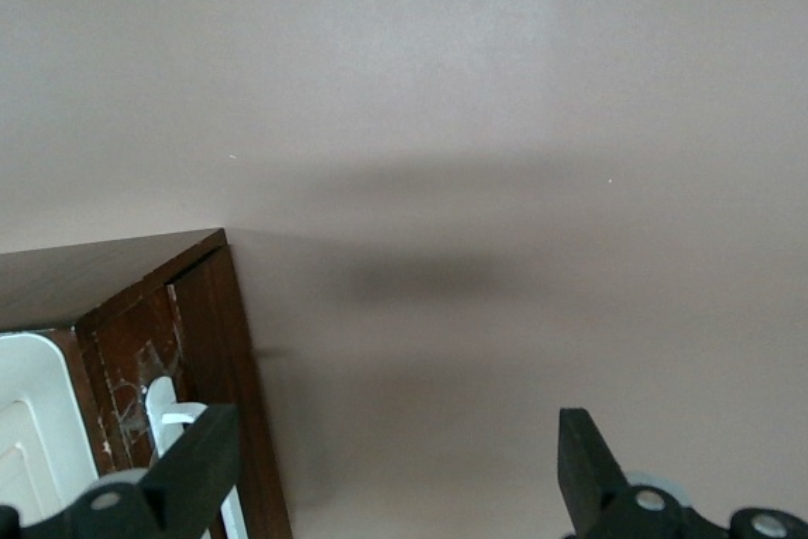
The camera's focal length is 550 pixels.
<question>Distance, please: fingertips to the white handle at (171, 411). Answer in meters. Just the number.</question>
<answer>0.259</answer>
